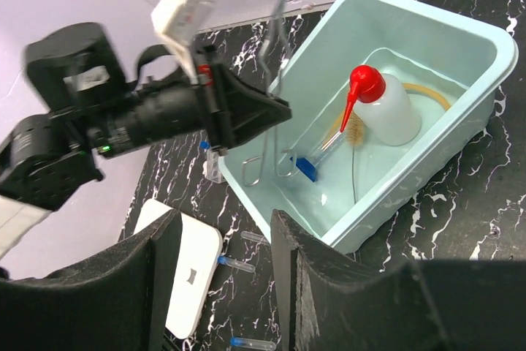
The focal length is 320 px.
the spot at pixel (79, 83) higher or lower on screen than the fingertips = higher
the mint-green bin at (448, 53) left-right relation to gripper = right
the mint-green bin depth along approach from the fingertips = 0.228 m
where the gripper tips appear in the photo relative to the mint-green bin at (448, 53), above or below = below
